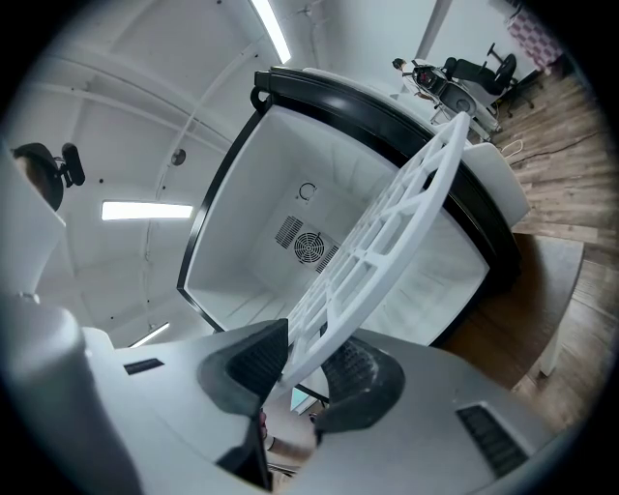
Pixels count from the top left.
3D distance between the round fan vent seen at <310, 246> and the point at <347, 372> (mm) ... 323
the point at <330, 119> or the round fan vent seen at <310, 246> farther away ... round fan vent seen at <310, 246>
the point at <393, 364> or the point at <185, 210> farther away ... point at <185, 210>
estimated 3D distance, the point at <393, 364> to the point at <185, 210> (mm) ... 2415
depth at the point at <234, 189> (mm) ... 218
measured depth of the point at <227, 282> (mm) ... 336
straight-line distance the point at <370, 344> to the point at <227, 282> (mm) ... 359
distance camera to the point at <347, 372> (mm) ... 74
